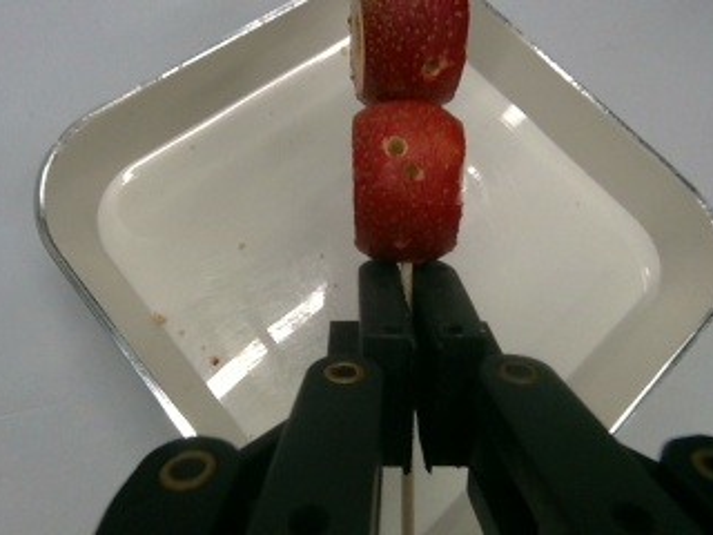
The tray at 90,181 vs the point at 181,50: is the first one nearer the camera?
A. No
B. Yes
B. Yes

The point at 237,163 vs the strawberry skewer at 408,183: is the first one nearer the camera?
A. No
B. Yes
A. No

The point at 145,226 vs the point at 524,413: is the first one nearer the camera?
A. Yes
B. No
B. No

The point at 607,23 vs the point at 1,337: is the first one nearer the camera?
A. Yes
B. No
B. No

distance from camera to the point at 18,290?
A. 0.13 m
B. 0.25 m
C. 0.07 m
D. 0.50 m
A. 0.13 m

